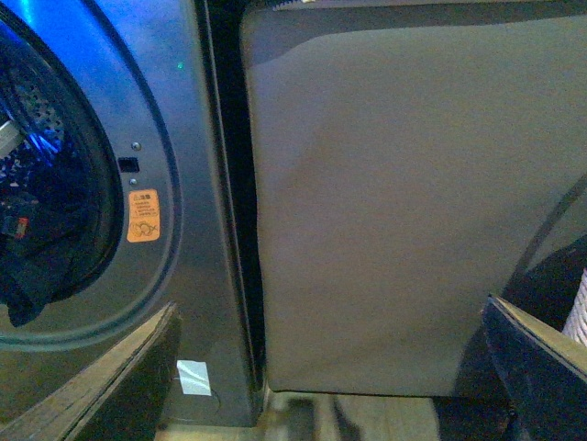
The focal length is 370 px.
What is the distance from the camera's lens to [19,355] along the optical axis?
51.7cm

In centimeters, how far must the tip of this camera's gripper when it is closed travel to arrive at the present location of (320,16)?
27.6

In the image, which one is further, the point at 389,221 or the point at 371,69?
the point at 389,221

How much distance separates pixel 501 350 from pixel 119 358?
0.091m

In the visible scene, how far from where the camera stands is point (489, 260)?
41.1 centimetres

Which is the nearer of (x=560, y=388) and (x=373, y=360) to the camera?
(x=560, y=388)

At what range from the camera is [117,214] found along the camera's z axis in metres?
0.392

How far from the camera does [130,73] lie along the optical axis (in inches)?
12.15

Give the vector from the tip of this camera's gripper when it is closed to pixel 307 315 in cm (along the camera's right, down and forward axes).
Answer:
(1.0, 9.7, 38.3)

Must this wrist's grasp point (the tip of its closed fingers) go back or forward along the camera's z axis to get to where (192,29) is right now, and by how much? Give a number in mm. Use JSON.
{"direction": "forward", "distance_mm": 189}

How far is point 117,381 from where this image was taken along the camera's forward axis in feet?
0.233

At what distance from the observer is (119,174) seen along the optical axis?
1.194ft

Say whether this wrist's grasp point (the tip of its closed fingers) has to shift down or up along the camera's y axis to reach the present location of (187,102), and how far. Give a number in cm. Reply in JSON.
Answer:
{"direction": "up", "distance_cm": 13.0}

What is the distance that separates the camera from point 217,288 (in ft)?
1.426

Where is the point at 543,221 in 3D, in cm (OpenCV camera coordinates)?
(26.2, -0.3, 38.1)

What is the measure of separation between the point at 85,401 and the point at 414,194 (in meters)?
0.354

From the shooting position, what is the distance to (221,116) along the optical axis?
0.346 metres

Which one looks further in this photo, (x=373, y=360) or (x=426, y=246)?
(x=373, y=360)

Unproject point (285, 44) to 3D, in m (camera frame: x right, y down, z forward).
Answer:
(-0.007, -0.154, 0.311)

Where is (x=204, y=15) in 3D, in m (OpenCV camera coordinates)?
(-0.073, -0.171, 0.296)

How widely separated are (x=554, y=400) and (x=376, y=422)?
23.57 inches

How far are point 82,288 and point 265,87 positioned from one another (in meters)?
0.332

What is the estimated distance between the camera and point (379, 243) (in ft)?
1.342

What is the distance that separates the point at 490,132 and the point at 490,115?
1.7 centimetres

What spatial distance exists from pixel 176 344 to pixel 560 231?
0.427m

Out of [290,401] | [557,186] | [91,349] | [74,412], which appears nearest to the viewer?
[74,412]

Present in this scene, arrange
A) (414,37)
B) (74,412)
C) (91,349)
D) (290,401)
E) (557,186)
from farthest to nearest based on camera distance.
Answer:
(290,401)
(91,349)
(557,186)
(414,37)
(74,412)
